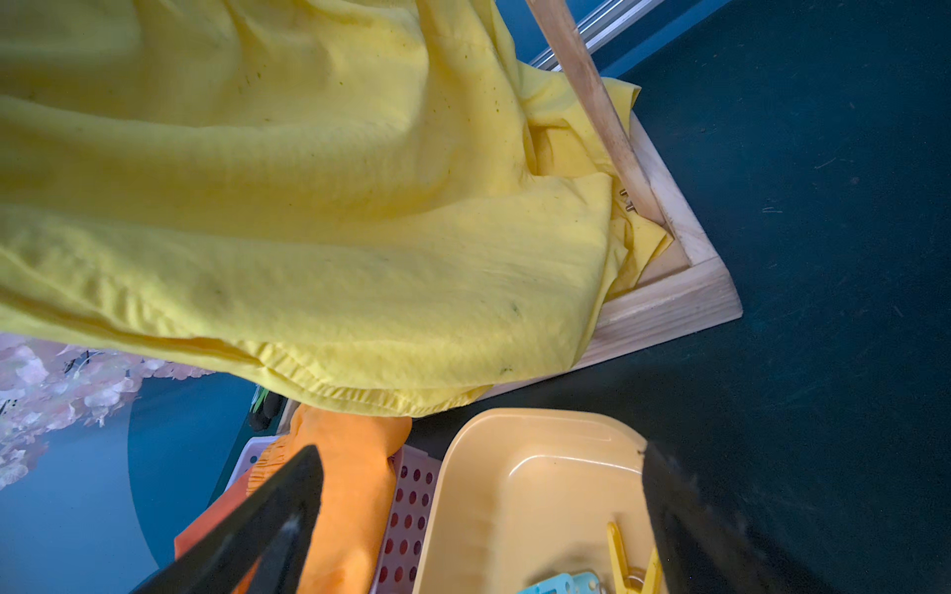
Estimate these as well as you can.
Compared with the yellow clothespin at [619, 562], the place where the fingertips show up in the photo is higher.
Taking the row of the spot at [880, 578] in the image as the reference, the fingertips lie above it.
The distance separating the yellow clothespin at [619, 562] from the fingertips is 17 centimeters.
